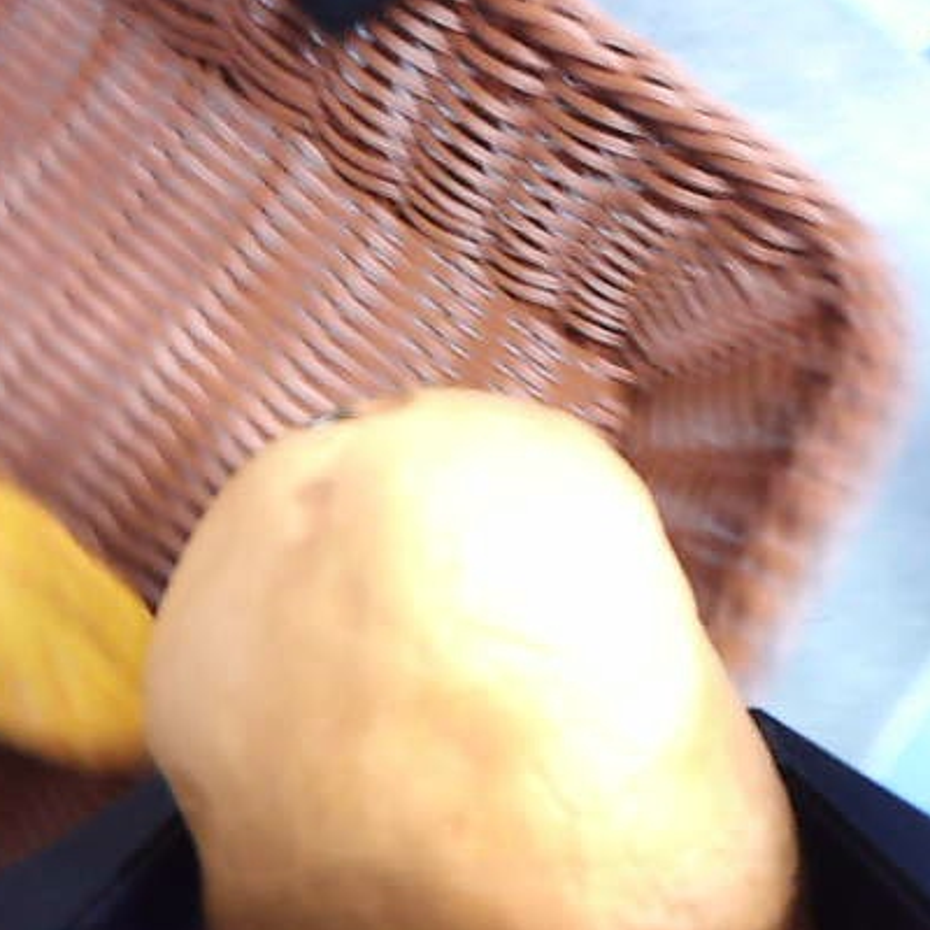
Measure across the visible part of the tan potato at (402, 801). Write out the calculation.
True size ≈ 5.3 cm
Edges: (200, 861), (742, 703)
Size in the image = sqrt((742 - 200)^2 + (861 - 703)^2) = 565 px
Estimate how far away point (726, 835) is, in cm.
9.2
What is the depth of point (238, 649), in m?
0.092
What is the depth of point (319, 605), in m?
0.089
